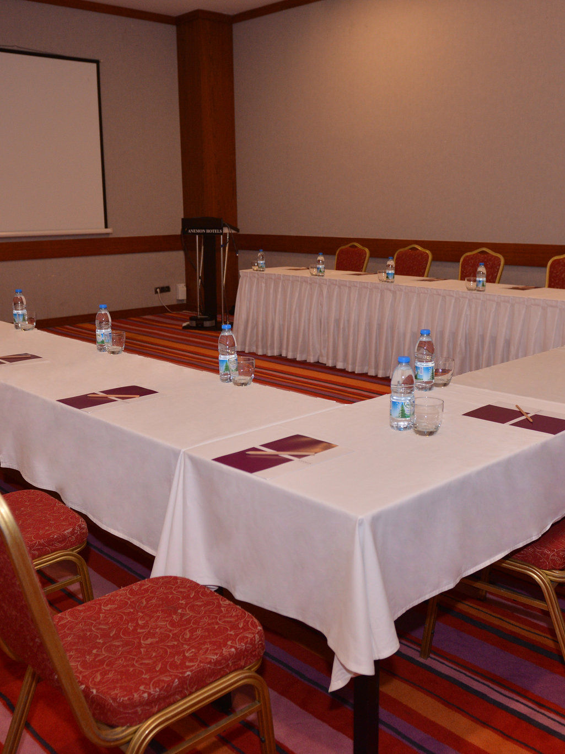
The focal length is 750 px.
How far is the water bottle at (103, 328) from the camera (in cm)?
323.2
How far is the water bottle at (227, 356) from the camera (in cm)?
266.3
